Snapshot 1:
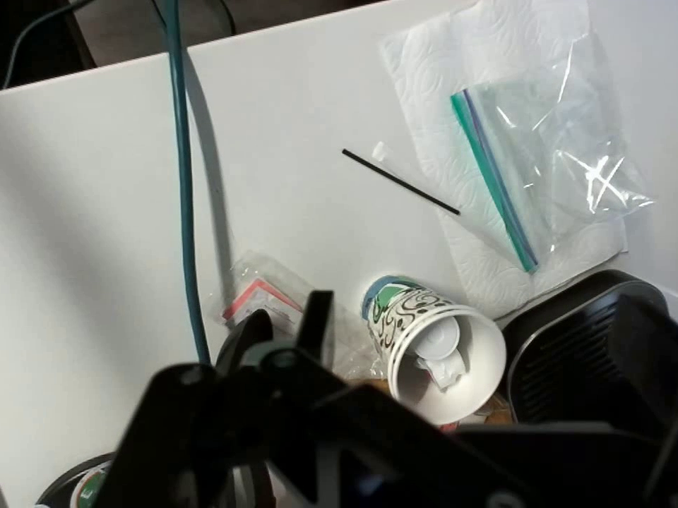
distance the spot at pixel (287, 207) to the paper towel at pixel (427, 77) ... 15.3 cm
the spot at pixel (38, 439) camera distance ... 41.9 cm
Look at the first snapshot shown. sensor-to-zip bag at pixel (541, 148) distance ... 45.4 cm
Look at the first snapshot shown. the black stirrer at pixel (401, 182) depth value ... 43.0 cm
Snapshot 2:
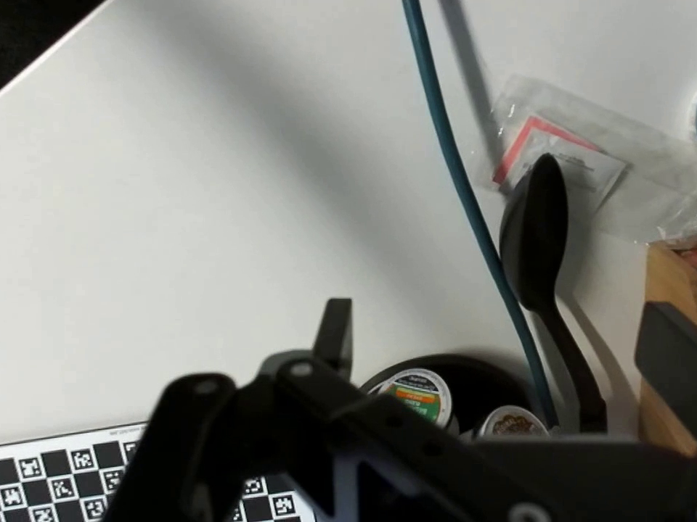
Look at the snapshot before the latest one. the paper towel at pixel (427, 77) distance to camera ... 41.1 cm
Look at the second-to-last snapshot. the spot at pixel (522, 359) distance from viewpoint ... 48.2 cm
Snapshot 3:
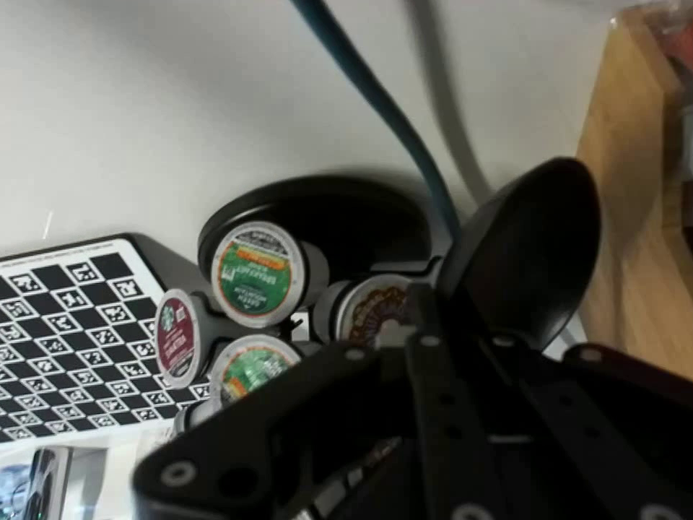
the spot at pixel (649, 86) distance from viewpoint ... 19.3 cm
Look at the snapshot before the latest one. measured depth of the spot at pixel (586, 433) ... 35.5 cm
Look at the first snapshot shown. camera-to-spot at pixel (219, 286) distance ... 41.4 cm
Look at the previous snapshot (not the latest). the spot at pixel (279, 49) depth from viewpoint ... 29.2 cm
